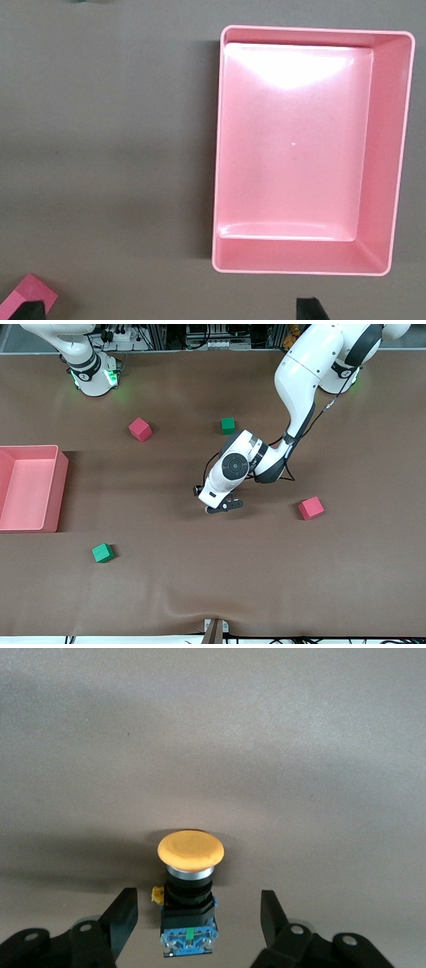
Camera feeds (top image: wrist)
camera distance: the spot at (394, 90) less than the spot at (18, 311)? no
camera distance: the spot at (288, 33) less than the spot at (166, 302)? yes
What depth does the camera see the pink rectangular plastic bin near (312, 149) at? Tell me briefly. 64.4 cm.
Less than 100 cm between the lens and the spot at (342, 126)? yes
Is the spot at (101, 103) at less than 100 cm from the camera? yes
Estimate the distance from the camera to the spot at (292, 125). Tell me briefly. I'd say 63.7 cm.
